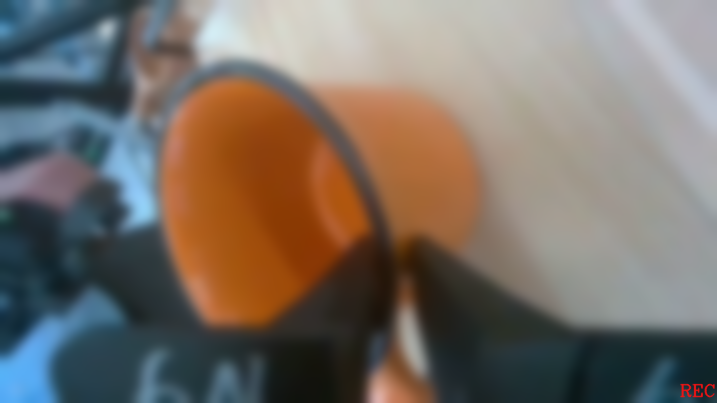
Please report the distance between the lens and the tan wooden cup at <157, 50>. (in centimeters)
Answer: 24.6
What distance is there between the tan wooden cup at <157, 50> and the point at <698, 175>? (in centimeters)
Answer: 29.5
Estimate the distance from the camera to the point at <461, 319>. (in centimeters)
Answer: 6.7
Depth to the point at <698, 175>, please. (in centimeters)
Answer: 12.0
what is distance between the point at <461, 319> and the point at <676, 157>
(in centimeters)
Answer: 11.2
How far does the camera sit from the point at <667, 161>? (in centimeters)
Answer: 12.4
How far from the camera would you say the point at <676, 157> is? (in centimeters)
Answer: 12.3
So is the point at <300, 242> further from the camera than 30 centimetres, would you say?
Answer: No.
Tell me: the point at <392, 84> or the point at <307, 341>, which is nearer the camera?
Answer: point at <307, 341>
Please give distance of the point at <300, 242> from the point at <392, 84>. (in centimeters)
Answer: 9.0
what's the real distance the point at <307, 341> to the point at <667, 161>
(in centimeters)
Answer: 14.5
